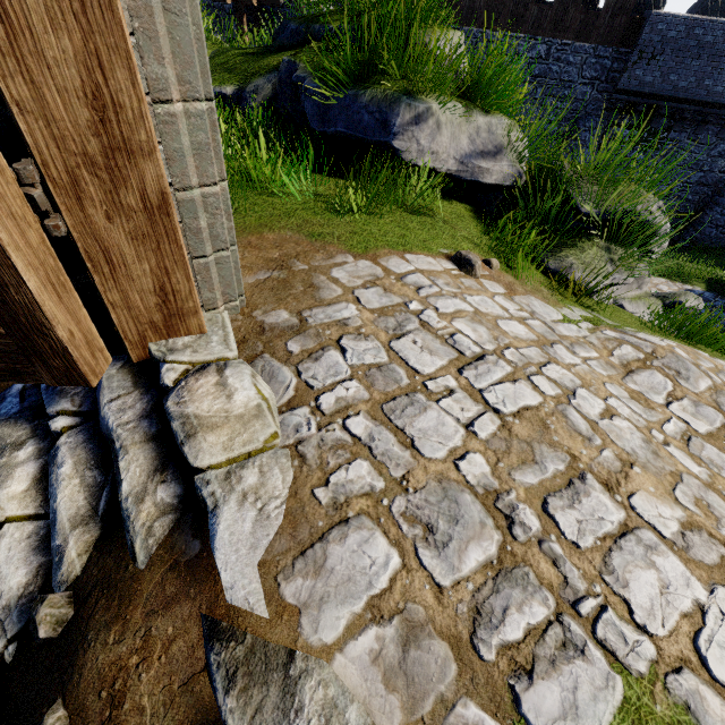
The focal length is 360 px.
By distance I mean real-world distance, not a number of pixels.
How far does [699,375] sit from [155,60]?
4.12m

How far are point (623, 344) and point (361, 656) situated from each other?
126 inches

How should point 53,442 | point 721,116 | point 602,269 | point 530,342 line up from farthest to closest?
point 721,116
point 602,269
point 530,342
point 53,442

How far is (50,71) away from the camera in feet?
3.91

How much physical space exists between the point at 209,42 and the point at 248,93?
15.8ft

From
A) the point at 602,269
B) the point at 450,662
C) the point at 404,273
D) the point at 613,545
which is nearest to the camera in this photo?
the point at 450,662

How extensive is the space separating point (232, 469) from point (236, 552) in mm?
348

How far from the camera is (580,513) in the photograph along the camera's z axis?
1637 mm

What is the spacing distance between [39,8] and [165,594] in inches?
77.2

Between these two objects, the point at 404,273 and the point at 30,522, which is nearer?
the point at 30,522

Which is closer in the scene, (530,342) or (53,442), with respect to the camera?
(53,442)

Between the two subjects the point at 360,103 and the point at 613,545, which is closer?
the point at 613,545

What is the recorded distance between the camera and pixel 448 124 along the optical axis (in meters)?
4.22

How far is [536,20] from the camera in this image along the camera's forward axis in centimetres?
1605

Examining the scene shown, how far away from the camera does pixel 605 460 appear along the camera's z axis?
1882mm

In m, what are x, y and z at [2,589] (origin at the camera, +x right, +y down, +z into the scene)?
(-1.57, 0.99, 1.58)

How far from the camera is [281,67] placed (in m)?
4.92

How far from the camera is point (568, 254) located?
4.34m

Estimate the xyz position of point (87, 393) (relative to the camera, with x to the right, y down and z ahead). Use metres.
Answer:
(-1.58, 0.18, 2.09)

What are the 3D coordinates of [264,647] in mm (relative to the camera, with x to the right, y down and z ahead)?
(-332, 964, 1227)

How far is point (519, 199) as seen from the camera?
459cm

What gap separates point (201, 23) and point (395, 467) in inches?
81.1

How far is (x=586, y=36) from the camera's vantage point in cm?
1603
